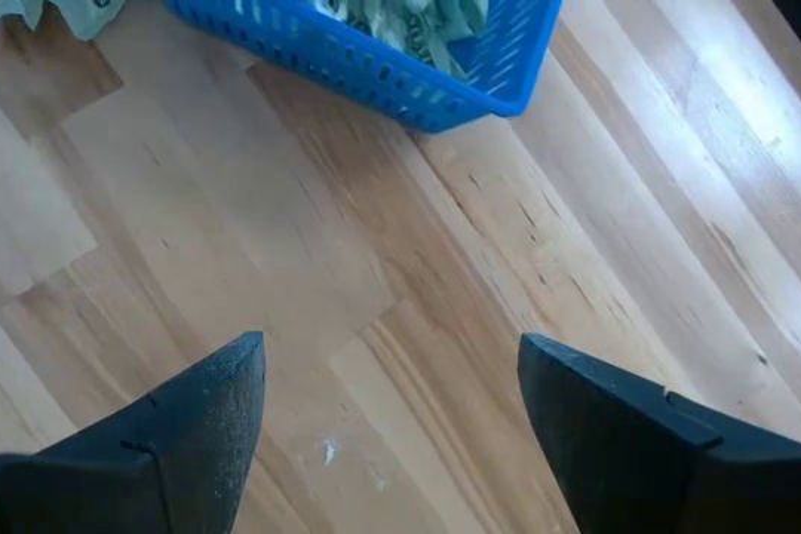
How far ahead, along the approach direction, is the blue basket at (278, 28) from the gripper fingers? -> 3.7 inches
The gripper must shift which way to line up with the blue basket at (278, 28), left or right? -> left
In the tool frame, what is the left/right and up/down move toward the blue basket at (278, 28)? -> left 1.5 inches / up 3.0 inches
